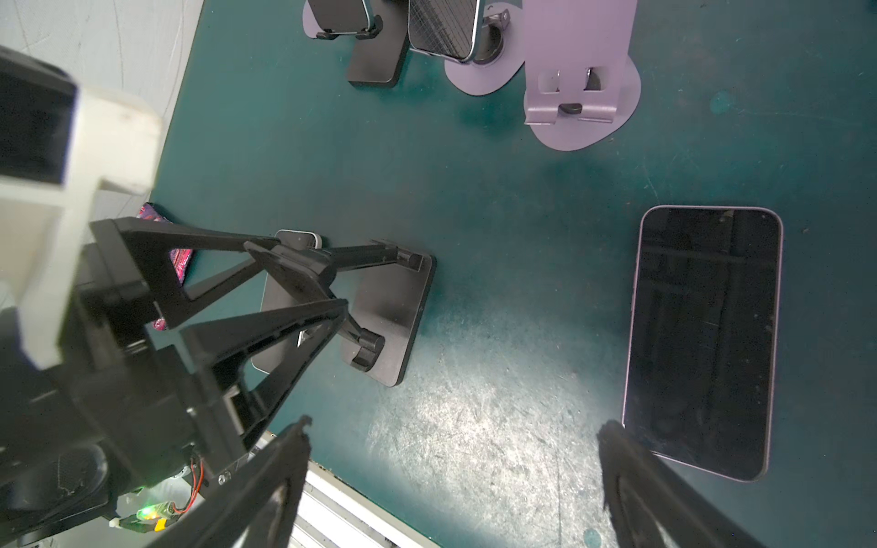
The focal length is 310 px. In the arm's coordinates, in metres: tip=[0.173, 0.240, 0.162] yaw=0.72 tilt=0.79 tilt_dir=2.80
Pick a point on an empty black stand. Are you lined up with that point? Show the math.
Empty black stand: pixel (394, 313)
Spot straight below the gripper: (539, 377)
Offset right in the image ≈ -0.123 m
Offset up in the image ≈ 0.046 m
Image right, in the arm's axes = (cos(yaw), sin(yaw)) = (cos(0.72), sin(0.72)) = (0.752, 0.659)
Image up, in the arm's axes = (-sin(yaw), cos(yaw)) = (-0.659, 0.752)
Move = offset right * image right + offset up * image up = -0.123 * (0.752, 0.659) + 0.046 * (-0.659, 0.752) = (-0.123, -0.046) m
Goal = tip + move = (0.173, 0.240) + (-0.123, -0.046) = (0.050, 0.194) m
Distance to move = sqrt((-0.123)^2 + (-0.046)^2) = 0.131 m
Lined up (within 0.02 m)? 0.131 >= 0.02, so no
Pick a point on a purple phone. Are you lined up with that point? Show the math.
Purple phone: pixel (707, 341)
Spot straight below the gripper: (539, 377)
Offset right in the image ≈ 0.101 m
Offset up in the image ≈ 0.024 m
Image right, in the arm's axes = (cos(yaw), sin(yaw)) = (cos(0.72), sin(0.72)) = (0.752, 0.659)
Image up, in the arm's axes = (-sin(yaw), cos(yaw)) = (-0.659, 0.752)
Move = offset right * image right + offset up * image up = 0.101 * (0.752, 0.659) + 0.024 * (-0.659, 0.752) = (0.060, 0.085) m
Goal = tip + move = (0.173, 0.240) + (0.060, 0.085) = (0.233, 0.325) m
Distance to move = sqrt(0.060^2 + 0.085^2) = 0.104 m
Lined up (within 0.02 m)? 0.104 >= 0.02, so no
